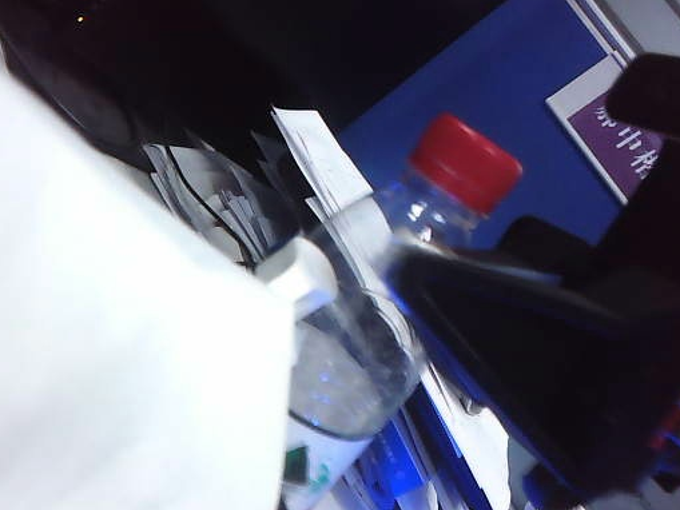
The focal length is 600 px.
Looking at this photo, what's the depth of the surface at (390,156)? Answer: 73.0 centimeters
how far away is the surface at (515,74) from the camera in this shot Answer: 68.9 centimeters
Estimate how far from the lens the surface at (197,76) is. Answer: 53.2 centimeters
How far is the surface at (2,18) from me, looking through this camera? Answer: 44.9 centimeters
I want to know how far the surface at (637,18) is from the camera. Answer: 72.1 centimeters
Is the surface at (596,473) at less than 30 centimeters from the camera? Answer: yes
